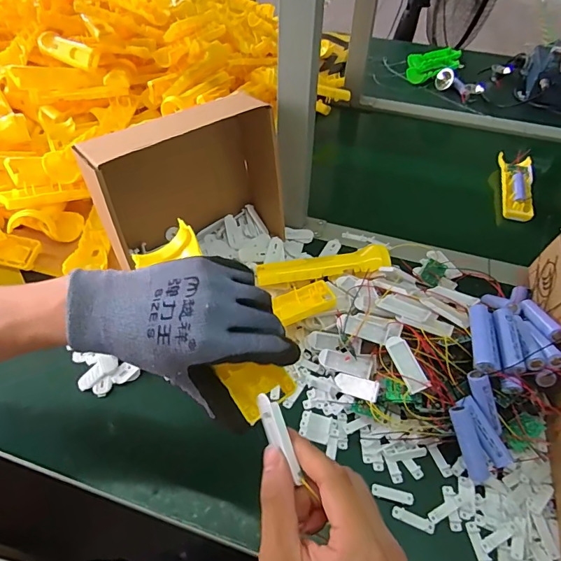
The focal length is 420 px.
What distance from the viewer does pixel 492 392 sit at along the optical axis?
0.397 m

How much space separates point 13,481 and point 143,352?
22.64 inches

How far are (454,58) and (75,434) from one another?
1098mm

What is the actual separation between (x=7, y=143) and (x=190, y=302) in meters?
0.552

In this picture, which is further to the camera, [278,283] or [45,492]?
[45,492]

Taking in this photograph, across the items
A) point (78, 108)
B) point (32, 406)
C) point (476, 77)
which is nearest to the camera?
point (32, 406)

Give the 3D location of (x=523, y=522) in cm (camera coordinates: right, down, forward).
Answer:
(21.2, 21.1, 36.9)

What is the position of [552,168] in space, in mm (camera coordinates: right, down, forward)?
(604, -247, 935)

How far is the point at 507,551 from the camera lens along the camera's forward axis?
36.0 centimetres

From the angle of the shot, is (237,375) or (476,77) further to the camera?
(476,77)

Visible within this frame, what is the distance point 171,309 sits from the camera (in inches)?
10.67

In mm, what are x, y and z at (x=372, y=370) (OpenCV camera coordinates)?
(96, 94, 442)

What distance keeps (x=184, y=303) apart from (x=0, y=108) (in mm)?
685

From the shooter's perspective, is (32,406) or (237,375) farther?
(32,406)

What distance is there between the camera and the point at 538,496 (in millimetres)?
380

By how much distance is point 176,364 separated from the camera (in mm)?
276

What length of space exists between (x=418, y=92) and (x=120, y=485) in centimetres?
92.4

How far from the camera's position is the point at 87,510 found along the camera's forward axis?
0.681 metres

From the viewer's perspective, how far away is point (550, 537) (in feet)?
1.173

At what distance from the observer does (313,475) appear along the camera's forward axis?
24.6 cm

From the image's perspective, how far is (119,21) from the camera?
80.3 cm

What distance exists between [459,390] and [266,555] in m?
0.264

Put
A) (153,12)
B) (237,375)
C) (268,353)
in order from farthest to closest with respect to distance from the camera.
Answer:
(153,12)
(237,375)
(268,353)
